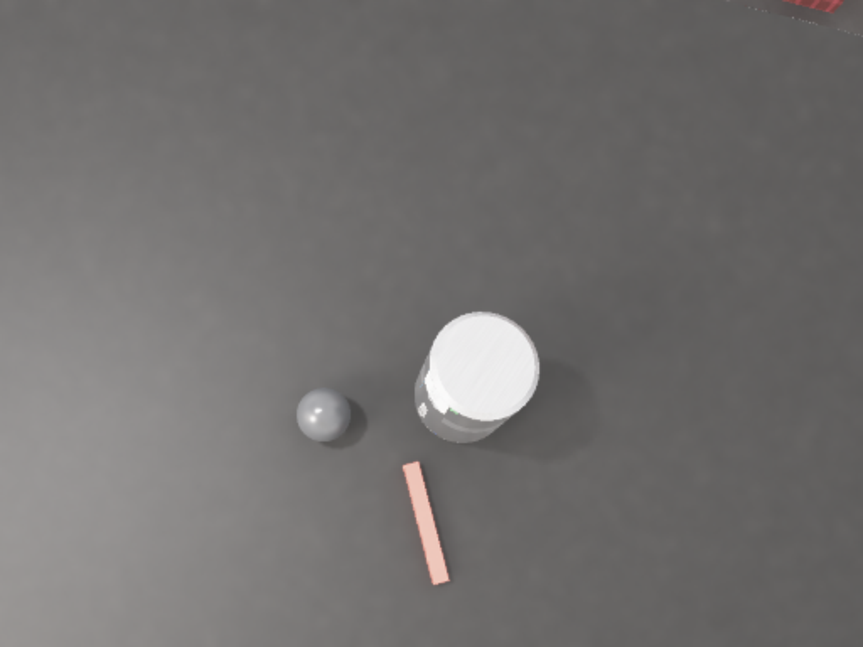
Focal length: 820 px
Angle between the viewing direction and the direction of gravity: 18°
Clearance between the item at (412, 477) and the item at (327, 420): 2 inches
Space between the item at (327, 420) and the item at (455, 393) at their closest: 2 inches
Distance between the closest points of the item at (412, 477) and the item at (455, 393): 1 inch
